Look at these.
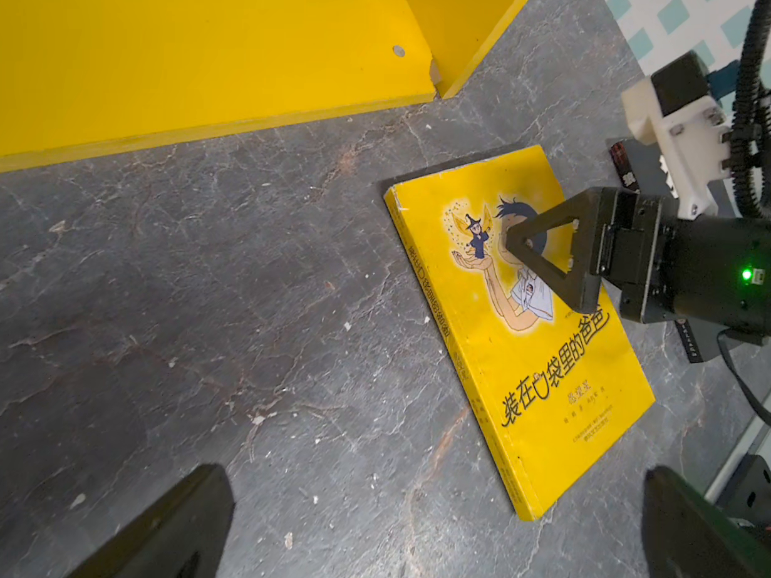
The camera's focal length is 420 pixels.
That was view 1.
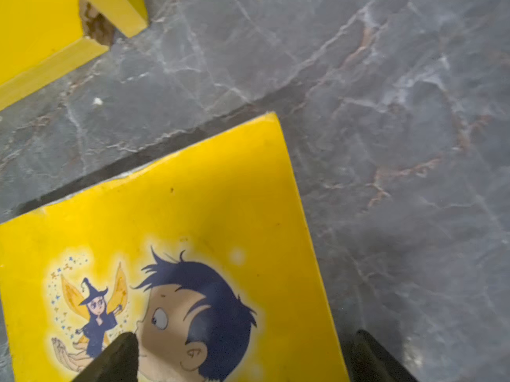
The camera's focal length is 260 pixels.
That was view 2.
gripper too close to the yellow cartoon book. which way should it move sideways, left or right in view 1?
left

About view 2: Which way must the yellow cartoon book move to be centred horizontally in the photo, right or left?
right

